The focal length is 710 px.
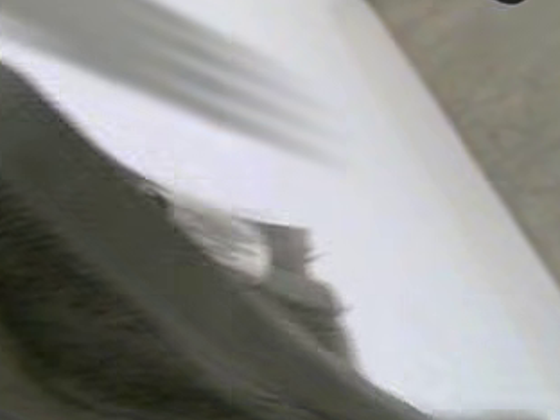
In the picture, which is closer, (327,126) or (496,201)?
(327,126)

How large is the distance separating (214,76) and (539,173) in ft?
1.354

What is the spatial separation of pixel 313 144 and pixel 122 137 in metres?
0.172

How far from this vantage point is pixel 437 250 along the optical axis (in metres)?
0.494

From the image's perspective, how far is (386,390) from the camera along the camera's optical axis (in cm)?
33.4

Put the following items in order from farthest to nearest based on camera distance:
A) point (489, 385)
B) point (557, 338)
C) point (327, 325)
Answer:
1. point (557, 338)
2. point (489, 385)
3. point (327, 325)

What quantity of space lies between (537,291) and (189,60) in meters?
0.366

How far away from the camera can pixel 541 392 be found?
0.470 meters

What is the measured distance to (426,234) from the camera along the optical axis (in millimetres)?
500

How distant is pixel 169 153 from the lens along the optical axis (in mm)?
324

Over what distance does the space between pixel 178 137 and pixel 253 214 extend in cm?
5.2

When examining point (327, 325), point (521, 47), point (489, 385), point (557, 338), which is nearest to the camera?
point (327, 325)

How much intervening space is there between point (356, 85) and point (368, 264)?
24.6cm

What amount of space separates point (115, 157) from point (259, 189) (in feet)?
0.305

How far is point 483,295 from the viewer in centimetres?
50.3

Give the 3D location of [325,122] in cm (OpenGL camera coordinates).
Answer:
(3.1, 6.1, -49.2)

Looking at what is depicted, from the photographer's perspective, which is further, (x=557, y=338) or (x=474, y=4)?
(x=474, y=4)

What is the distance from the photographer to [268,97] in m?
0.448

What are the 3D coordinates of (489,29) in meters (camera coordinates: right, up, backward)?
(0.225, 0.195, -0.766)

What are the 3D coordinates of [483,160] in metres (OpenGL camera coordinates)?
(0.208, 0.052, -0.741)

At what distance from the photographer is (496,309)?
50.5cm

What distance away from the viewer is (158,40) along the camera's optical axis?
0.388 meters

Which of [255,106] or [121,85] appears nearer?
[121,85]
